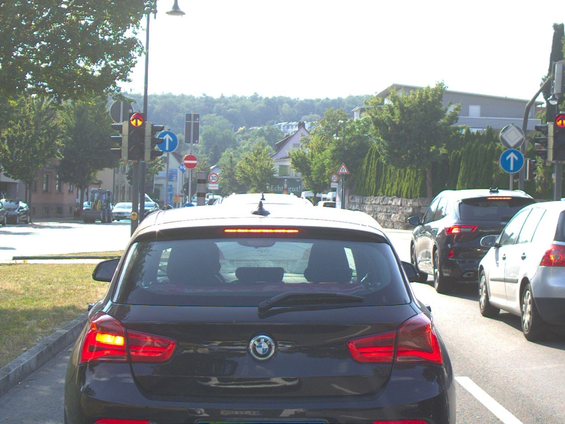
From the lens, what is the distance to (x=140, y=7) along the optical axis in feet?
54.0

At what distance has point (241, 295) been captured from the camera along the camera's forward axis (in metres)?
5.25

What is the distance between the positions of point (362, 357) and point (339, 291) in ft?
1.62

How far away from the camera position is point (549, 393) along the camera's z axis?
937cm

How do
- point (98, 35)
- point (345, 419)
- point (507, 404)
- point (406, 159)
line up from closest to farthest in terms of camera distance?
point (345, 419) < point (507, 404) < point (98, 35) < point (406, 159)

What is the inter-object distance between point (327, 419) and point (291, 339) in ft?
1.14

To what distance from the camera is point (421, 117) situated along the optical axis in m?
61.7

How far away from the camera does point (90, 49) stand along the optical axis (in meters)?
16.1

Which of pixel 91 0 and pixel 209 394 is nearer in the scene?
pixel 209 394

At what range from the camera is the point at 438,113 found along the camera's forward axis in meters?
62.1

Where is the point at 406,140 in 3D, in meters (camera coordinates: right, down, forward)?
(6.30, -3.60, 61.61)

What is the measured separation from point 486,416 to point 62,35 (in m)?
10.8

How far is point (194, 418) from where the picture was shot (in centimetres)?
493

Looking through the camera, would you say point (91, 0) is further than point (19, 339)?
Yes

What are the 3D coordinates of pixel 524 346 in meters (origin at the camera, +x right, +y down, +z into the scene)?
(2.45, 1.35, 12.31)

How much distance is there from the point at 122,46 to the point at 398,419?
40.2 feet

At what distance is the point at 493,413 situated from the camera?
8.55m

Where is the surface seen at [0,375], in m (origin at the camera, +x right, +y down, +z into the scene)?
(-2.15, 1.23, 9.20)

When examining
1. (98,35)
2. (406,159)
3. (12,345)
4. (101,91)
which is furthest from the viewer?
(406,159)

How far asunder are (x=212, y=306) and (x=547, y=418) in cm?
405

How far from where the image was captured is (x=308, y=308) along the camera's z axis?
16.3ft

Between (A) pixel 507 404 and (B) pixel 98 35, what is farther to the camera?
(B) pixel 98 35

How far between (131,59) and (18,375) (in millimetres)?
8169
